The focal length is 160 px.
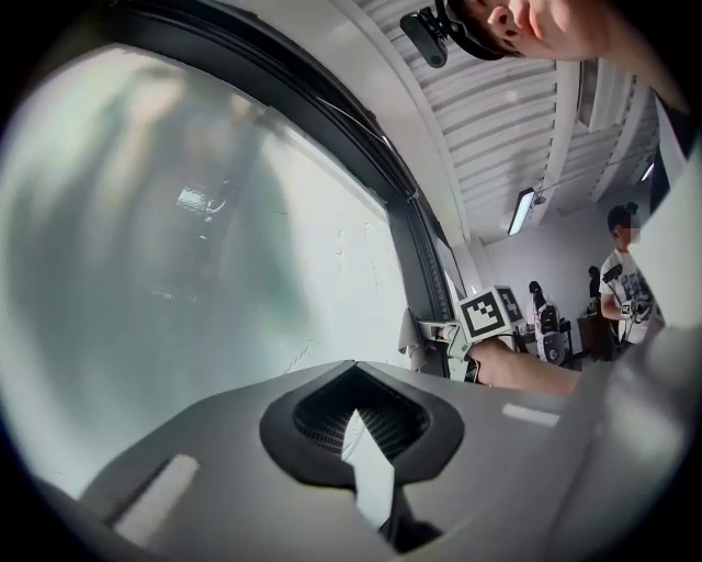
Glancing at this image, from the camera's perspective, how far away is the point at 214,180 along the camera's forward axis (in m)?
0.124

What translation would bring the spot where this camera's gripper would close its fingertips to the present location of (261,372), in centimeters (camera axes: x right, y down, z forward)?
(-8.2, 2.5, 0.4)

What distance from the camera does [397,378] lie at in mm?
78

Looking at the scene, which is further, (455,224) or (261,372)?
(455,224)

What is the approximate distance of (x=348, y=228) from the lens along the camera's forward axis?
29.2 centimetres

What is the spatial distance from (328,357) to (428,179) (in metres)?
1.914

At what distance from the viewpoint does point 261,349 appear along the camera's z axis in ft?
0.400

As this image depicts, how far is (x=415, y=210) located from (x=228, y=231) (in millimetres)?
480

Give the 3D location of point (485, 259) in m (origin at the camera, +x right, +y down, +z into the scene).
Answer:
(2.752, -0.366, 2.884)

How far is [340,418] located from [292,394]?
0.146 ft

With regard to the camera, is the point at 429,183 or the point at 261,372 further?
the point at 429,183

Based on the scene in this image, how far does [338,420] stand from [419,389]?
55mm

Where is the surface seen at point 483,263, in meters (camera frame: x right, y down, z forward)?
(2.667, -0.271, 2.865)

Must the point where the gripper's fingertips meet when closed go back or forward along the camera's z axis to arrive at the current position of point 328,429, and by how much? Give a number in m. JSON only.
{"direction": "back", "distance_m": 0.038}

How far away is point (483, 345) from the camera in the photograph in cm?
19.6

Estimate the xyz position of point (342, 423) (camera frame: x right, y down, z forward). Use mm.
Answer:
(-6, 93, 85)

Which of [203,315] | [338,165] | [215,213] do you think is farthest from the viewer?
[338,165]

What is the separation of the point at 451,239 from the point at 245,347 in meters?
3.289

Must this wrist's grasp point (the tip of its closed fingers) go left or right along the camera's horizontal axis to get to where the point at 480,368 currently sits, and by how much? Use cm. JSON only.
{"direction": "right", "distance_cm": 18.6}

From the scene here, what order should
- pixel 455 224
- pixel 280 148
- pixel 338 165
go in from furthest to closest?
pixel 455 224, pixel 338 165, pixel 280 148

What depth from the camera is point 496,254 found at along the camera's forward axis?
2.918 metres

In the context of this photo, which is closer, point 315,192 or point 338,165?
point 315,192

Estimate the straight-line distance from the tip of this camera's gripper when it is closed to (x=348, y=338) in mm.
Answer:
99

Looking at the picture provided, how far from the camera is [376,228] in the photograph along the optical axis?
0.399 m

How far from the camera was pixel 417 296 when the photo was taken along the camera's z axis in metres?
0.394

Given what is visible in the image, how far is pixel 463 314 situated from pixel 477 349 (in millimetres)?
59

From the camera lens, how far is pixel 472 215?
2.356 m
